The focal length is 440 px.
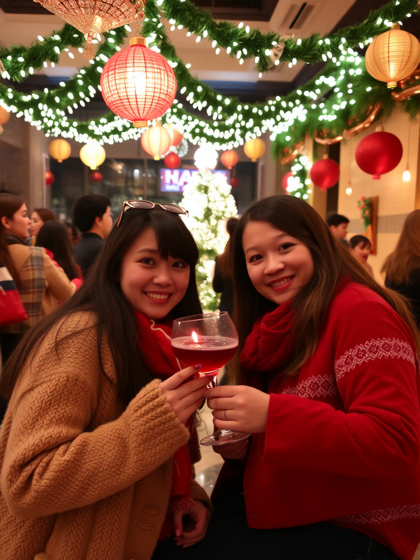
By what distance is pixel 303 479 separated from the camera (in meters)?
1.15

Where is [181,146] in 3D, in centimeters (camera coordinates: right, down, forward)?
(-57, -264, 870)

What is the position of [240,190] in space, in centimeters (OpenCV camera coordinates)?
(80, -234, 1141)

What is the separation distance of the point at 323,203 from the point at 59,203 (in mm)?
6463

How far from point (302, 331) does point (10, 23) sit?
689 centimetres

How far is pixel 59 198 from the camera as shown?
10922 millimetres

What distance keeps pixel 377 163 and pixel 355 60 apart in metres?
1.57

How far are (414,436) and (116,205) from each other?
1068 cm

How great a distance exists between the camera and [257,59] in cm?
409

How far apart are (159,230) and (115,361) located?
0.45m

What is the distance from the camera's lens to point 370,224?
20.5 ft

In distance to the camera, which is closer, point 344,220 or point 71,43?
point 71,43

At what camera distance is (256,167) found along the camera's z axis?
1135cm

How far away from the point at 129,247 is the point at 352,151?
6416mm

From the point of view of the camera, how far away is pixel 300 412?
1002mm

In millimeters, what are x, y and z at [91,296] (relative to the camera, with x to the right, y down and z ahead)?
(-368, 52, 1362)

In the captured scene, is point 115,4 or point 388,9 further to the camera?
point 388,9

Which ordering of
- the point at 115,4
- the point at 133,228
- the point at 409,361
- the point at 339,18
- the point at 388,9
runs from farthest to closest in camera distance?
the point at 339,18 > the point at 388,9 > the point at 115,4 > the point at 133,228 > the point at 409,361

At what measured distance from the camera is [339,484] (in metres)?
1.12

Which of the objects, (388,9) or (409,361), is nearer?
(409,361)

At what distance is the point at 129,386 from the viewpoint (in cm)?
117

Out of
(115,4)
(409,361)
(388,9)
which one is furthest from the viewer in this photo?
(388,9)

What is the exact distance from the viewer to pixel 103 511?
1054 millimetres
